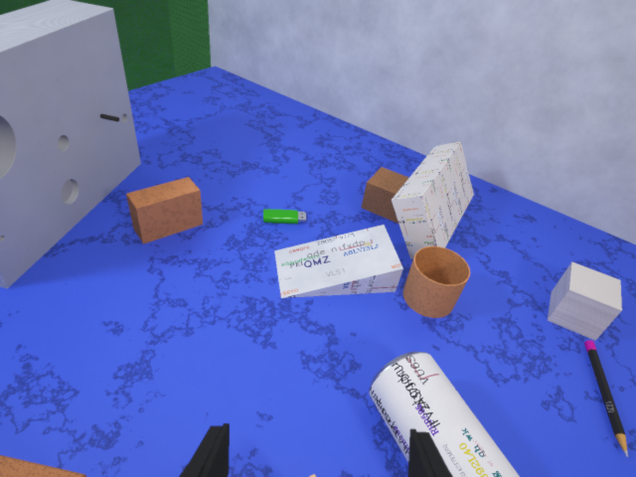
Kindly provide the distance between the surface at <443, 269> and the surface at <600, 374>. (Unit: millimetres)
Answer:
152mm
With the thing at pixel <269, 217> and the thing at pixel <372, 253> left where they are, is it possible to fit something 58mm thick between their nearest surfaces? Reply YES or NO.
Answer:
NO
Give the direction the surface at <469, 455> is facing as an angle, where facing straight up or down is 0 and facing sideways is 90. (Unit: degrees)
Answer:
11 deg
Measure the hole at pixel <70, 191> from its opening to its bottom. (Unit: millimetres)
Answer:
7mm
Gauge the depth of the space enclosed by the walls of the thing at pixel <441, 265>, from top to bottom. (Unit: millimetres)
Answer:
41mm
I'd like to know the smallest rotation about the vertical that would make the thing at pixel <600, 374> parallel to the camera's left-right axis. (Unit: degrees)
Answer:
78 deg
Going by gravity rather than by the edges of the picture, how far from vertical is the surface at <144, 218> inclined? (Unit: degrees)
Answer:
0 deg
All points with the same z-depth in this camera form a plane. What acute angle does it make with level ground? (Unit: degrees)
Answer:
50 deg
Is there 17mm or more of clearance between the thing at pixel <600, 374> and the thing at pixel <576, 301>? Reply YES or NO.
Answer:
NO
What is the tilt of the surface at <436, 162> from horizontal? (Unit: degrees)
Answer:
31 deg
